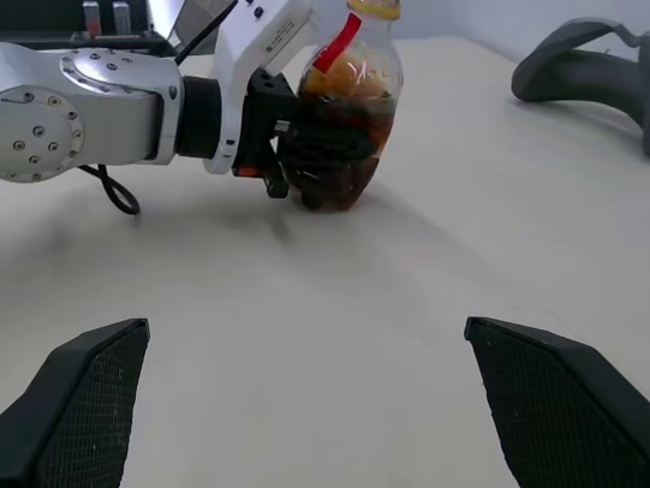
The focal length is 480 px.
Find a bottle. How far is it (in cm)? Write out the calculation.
Pixel: (351, 84)
Opposite edges: (298, 94), (395, 113)
Size in the image = √((395 - 298)² + (113 - 94)²) = 99 px
True size ≈ 6.6 cm
Distance = focal length × true size / size in the image = 480 × 6.6 / 99 = 32.0 cm
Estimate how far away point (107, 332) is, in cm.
9.0
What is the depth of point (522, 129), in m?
0.482
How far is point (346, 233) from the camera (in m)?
0.335
